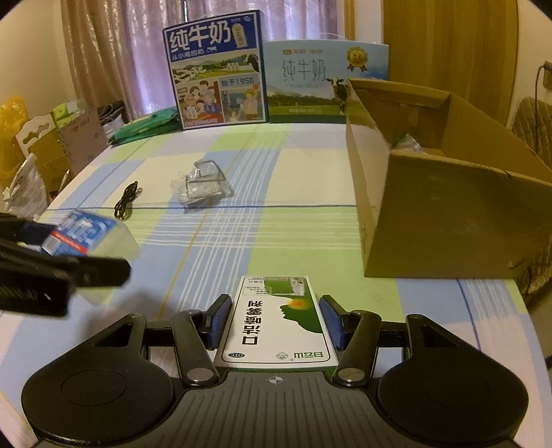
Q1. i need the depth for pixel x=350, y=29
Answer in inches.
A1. 28 inches

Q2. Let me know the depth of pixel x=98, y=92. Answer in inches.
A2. 51 inches

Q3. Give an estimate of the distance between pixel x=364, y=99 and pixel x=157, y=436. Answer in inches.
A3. 19 inches

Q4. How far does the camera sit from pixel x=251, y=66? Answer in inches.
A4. 18 inches

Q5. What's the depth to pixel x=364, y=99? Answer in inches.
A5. 15 inches

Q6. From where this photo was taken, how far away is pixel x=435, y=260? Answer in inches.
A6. 8 inches

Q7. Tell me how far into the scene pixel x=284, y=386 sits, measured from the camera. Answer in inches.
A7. 2 inches

